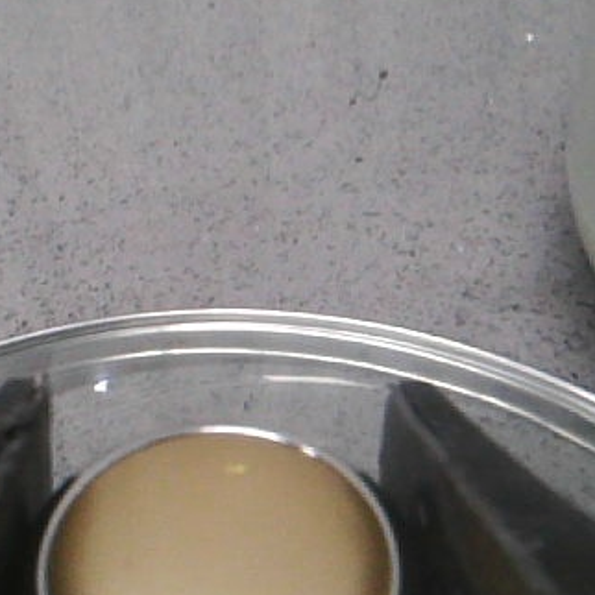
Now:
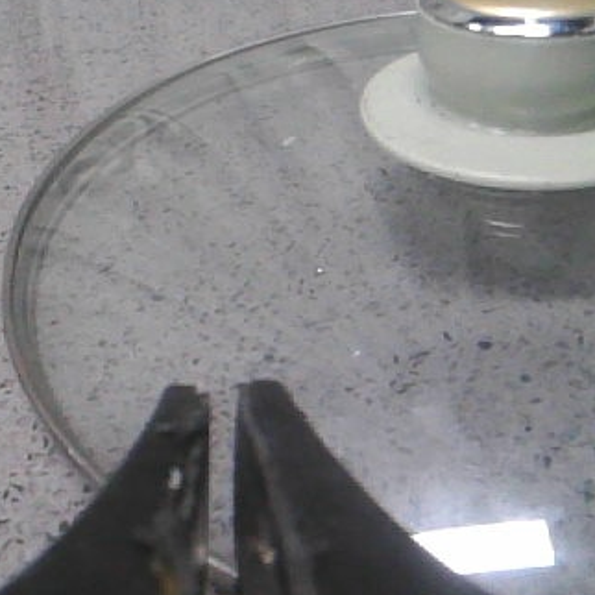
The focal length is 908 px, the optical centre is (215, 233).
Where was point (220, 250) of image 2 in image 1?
out of view
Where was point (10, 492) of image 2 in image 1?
out of view
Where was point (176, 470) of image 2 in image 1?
on the gripper
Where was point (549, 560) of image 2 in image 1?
out of view
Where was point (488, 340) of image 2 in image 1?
out of view
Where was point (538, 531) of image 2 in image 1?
out of view
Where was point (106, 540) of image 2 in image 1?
on the gripper
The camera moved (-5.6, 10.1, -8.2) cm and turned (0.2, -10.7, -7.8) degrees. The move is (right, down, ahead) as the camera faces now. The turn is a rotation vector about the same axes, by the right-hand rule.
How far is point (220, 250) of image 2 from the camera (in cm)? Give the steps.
In image 1: out of view, so can't triangulate
Depth by eye ≈ 23.3 cm
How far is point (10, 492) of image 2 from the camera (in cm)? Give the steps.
In image 1: out of view, so can't triangulate
Depth by eye ≈ 17.3 cm
